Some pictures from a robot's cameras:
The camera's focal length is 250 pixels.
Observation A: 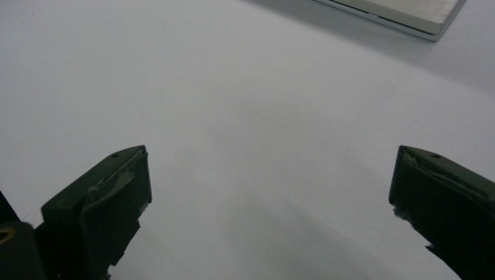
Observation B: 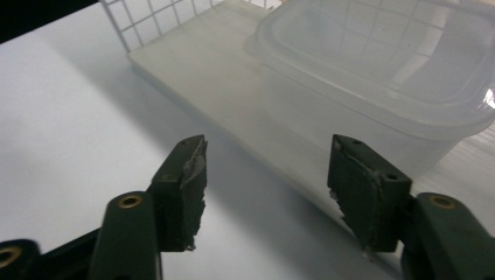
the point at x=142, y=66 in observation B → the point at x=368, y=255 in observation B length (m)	0.240
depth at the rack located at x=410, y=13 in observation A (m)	0.219
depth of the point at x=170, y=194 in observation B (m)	0.071
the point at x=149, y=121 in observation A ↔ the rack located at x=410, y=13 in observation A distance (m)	0.235
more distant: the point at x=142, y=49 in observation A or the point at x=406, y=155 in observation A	point at x=142, y=49 in observation A
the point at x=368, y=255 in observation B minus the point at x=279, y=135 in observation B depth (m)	-0.036
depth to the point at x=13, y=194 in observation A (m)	0.147
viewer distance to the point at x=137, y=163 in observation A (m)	0.081
